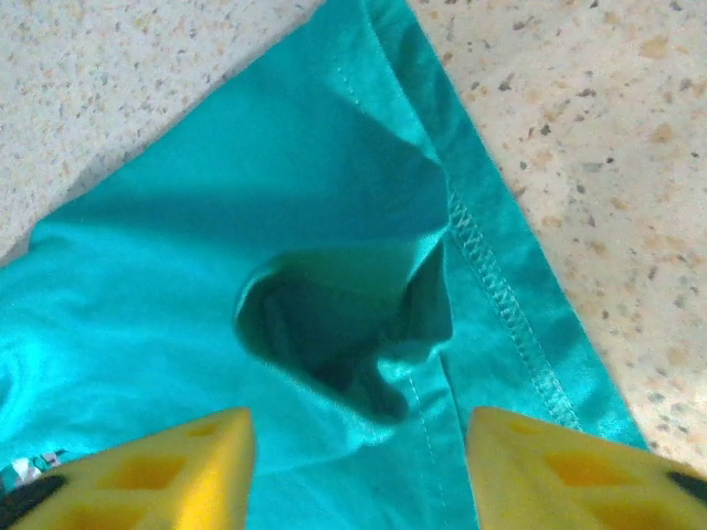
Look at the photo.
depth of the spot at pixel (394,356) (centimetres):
11.6
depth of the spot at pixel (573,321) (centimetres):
10.5
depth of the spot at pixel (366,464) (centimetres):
14.2
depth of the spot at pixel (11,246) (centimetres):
22.9
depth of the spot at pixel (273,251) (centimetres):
12.7
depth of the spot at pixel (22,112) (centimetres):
19.2
